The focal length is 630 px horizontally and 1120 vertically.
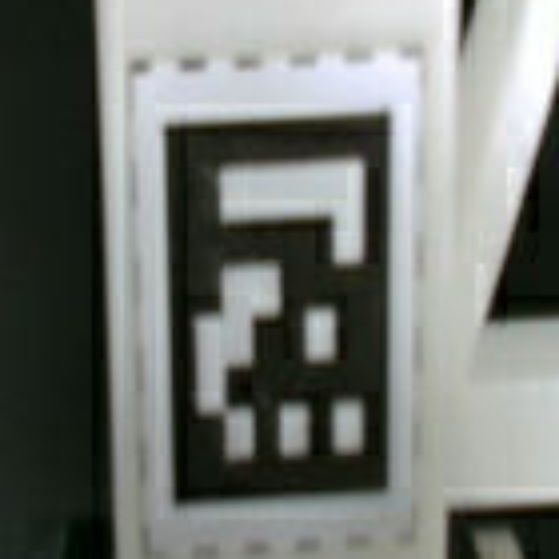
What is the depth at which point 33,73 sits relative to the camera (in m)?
0.10

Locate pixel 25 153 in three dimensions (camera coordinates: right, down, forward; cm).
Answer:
(-4.1, -1.1, 9.9)

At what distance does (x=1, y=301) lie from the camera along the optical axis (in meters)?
0.10

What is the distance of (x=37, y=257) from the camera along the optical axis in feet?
0.33

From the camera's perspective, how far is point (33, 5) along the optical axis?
0.10m

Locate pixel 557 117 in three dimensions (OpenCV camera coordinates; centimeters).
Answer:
(4.7, -1.6, 11.2)

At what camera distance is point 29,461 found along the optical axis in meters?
0.10

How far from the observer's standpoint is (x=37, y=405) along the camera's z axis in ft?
0.34

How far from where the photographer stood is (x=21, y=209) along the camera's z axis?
0.10m

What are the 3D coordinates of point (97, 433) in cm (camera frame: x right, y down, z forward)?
(-3.1, 1.5, 10.5)

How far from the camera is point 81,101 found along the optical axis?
0.327ft

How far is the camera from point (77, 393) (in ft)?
0.34
